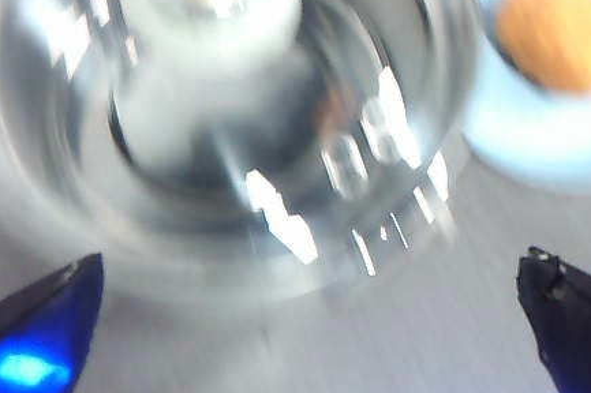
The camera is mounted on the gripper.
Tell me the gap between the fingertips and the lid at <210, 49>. Estimated at 15 centimeters.
